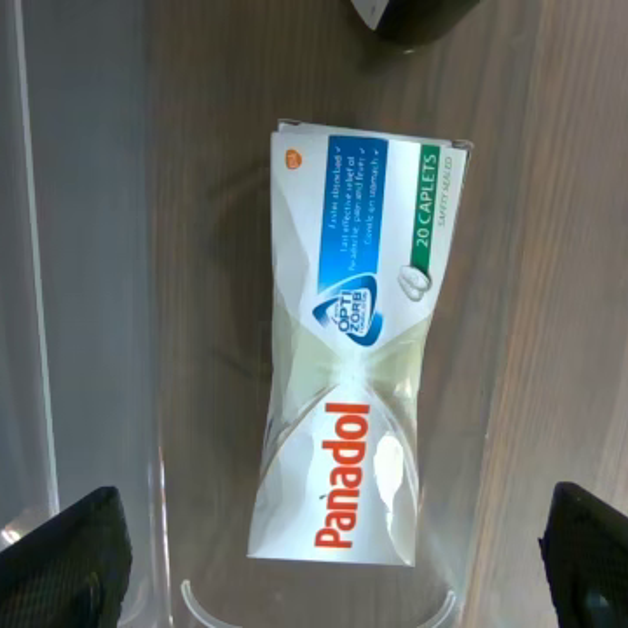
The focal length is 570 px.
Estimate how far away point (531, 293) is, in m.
0.18
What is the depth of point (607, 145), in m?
0.17
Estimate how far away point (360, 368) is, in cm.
14.6
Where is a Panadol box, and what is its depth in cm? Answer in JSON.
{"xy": [349, 349], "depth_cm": 14.5}
